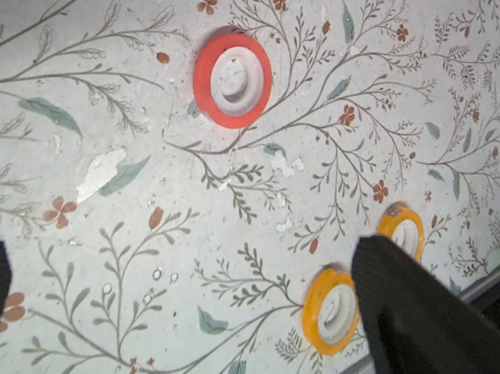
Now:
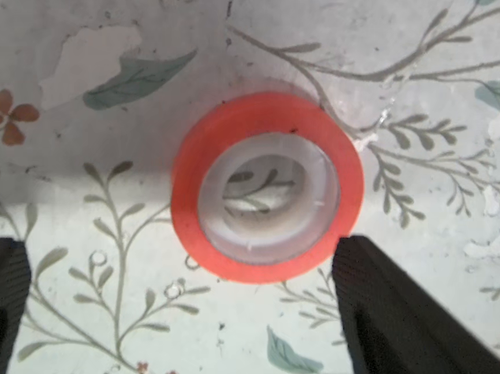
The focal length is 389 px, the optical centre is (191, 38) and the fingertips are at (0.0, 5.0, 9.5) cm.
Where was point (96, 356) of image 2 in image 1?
[106, 363]
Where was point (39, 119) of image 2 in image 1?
[76, 208]
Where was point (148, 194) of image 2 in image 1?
[132, 239]
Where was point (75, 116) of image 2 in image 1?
[95, 202]
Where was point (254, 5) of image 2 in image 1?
[173, 129]
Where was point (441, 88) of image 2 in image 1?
[250, 151]
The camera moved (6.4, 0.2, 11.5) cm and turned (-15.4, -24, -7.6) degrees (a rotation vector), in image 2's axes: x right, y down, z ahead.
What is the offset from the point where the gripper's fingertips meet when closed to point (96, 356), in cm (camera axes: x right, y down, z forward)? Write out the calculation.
In image 1: (106, 363)
Lens distortion: small
With the camera's turn undone = (106, 363) rotated by (15.4, 24, 7.6) degrees = (243, 210)
Disparity in x = 243 − 96 = 147 px
Pixels from centre = 243 − 191 = 52 px
Depth = (focal length × move right − pixels from centre × move ahead) / disparity = (389 × 6.4 − 52 × 11.5) / 147 = (2489.6 − 598) / 147 = 1891.6 / 147 = 12.9 cm
Right of the camera ≈ -3.1 cm
Down from the camera ≈ 9.9 cm
From the fingertips = (right, down, depth) − fingertips = (-3.1, 9.9, 12.9) − (0.0, 5.0, 9.5) = (-3.1, 4.9, 3.4) cm
Between the fingers? no
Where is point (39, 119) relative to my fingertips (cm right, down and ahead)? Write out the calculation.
In image 1: (76, 208)
Lens distortion: small
With the camera's turn undone = (76, 208) rotated by (15.4, 24, 7.6) degrees = (232, 85)
Disparity in x = 232 − 39 = 193 px
Pixels from centre = 232 − 191 = 41 px
Depth = (focal length × move right − pixels from centre × move ahead) / disparity = (389 × 6.4 − 41 × 11.5) / 193 = (2489.6 − 471.5) / 193 = 2018.1 / 193 = 10.5 cm
Right of the camera ≈ -4.1 cm
Down from the camera ≈ 2.0 cm
From the fingertips = (right, down, depth) − fingertips = (-4.1, 2.0, 10.5) − (0.0, 5.0, 9.5) = (-4.1, -3.0, 1.0) cm
Between the fingers? no
